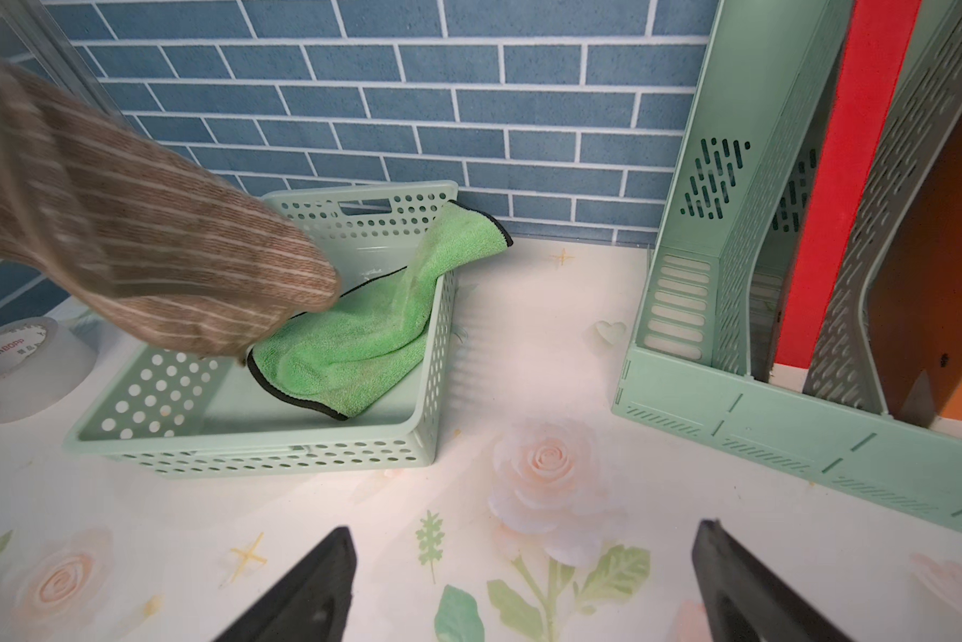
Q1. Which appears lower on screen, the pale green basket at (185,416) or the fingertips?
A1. In the photo, the fingertips appear lower than the pale green basket at (185,416).

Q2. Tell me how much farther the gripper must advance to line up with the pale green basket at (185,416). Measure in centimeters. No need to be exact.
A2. Approx. 20 cm.

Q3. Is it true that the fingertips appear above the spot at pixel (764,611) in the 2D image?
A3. Yes.

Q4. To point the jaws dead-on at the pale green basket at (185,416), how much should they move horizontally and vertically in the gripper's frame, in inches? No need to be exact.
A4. It's 12 in to the left and 5 in down in the gripper's frame.

